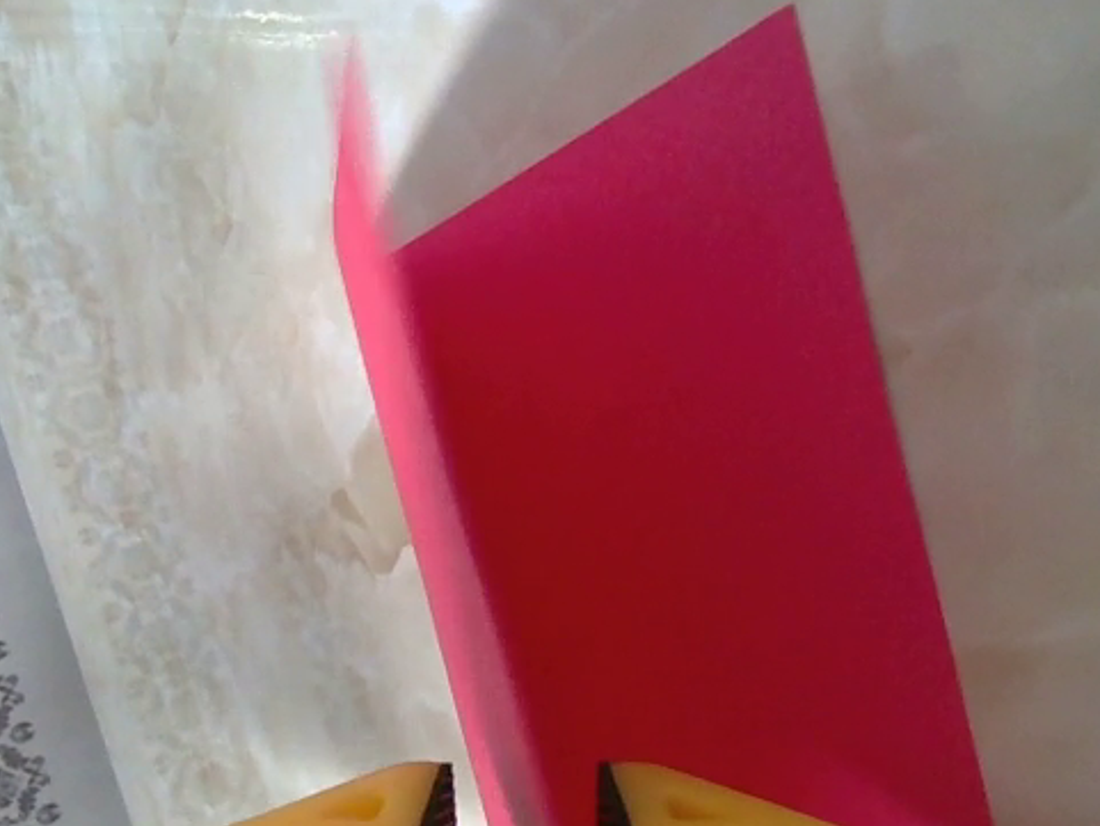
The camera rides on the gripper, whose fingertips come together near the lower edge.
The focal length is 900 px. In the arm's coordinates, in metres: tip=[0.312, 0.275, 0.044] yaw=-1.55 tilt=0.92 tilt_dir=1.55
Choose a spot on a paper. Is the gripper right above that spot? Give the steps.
Paper: at (705, 502)
Spot straight below the gripper: (728, 689)
Error right in the image ~ -0.007 m
Error up in the image ~ 0.023 m
Image right, in the arm's axes = (cos(yaw), sin(yaw)) = (cos(-1.55), sin(-1.55)) = (0.021, -1.000)
Image up, in the arm's axes = (-sin(yaw), cos(yaw)) = (1.000, 0.021)
Move = error right * image right + error up * image up = -0.007 * (0.021, -1.000) + 0.023 * (1.000, 0.021) = (0.023, 0.007) m
New position = tip + move = (0.312, 0.275) + (0.023, 0.007) = (0.335, 0.282) m
Length of the move = sqrt(0.023**2 + 0.007**2) = 0.024 m
Lined up (within 0.02 m)? 0.024 >= 0.02, so no
